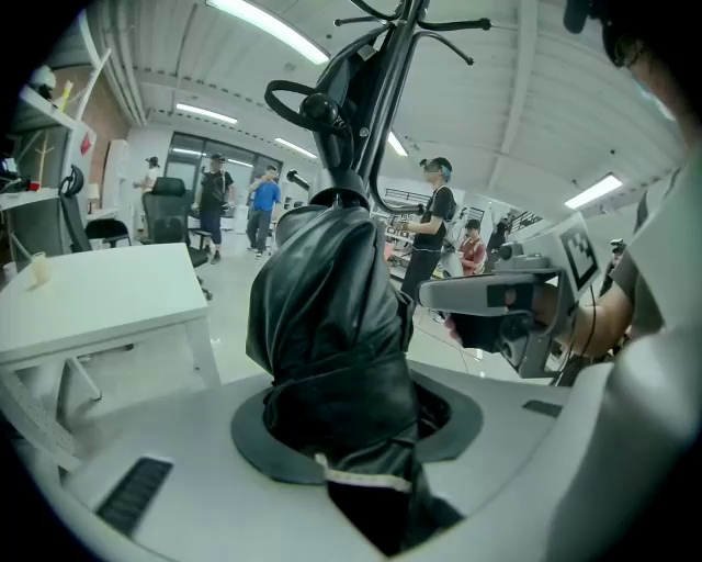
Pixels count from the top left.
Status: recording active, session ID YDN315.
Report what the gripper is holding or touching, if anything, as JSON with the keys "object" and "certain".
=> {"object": "shiny black leather-like item", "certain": false}
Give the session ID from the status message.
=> The session ID is YDN315.
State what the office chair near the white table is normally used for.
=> It is normally used for sitting on, usually while working at a desk.
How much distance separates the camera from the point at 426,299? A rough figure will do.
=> 6 inches
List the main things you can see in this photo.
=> There is a black coat rack or stand, a shiny black leather-like item, a white table, office chairs, several people, a hand-held device and ceiling lights.
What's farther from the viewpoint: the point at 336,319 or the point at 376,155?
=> The point at 376,155
